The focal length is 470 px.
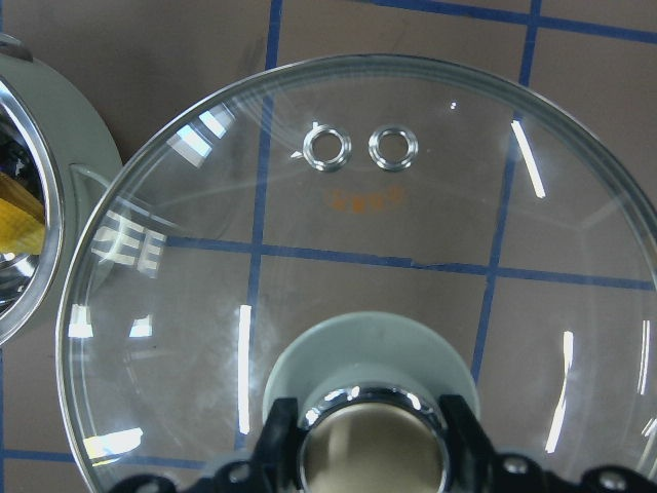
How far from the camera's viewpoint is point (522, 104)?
0.178 meters

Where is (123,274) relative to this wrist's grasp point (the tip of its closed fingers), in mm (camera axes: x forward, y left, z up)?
(44, 102, 47)

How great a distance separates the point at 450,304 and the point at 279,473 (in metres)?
0.383

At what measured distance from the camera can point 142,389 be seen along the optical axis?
0.221 m

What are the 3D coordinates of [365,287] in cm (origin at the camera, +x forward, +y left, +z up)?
(43.8, -2.9, -4.0)

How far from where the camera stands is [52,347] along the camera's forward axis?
0.463 meters

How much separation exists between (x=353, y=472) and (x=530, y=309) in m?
0.383

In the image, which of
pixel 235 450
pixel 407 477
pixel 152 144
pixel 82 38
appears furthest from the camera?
pixel 82 38

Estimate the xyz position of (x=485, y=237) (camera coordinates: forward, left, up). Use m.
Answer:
(0.452, -0.143, 0.005)

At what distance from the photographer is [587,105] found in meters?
0.450

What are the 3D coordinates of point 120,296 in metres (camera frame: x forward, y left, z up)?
(0.206, 0.093, -0.023)

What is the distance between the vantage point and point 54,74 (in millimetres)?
375

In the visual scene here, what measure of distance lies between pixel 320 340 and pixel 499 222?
323mm

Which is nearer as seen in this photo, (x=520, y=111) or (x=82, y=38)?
(x=520, y=111)

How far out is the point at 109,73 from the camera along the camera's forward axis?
0.422m

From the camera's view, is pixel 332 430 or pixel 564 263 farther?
pixel 564 263

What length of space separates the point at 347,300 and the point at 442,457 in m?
0.301

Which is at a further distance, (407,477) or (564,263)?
(564,263)

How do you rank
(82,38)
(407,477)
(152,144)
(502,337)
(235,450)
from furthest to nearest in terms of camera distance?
(502,337), (82,38), (235,450), (152,144), (407,477)

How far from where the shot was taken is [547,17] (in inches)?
17.09

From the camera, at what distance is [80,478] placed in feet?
1.604

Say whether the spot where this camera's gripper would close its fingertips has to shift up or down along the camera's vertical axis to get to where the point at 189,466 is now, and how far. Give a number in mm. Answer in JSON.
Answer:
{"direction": "down", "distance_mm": 51}

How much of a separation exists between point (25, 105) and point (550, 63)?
1.411 feet

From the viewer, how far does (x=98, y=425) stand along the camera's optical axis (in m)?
0.202

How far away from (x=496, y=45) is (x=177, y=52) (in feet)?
0.951

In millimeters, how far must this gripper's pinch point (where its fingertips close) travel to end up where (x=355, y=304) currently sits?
273

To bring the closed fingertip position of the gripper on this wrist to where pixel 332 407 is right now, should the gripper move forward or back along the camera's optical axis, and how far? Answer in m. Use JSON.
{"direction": "back", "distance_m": 0.029}
